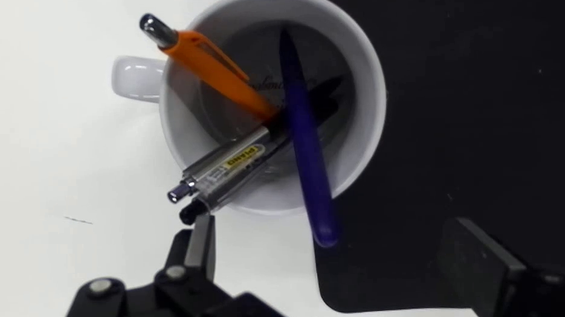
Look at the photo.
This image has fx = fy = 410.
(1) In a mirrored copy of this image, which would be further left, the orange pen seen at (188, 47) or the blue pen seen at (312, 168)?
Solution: The blue pen.
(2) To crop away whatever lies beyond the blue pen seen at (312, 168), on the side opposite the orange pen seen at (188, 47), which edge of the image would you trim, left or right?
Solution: Right.
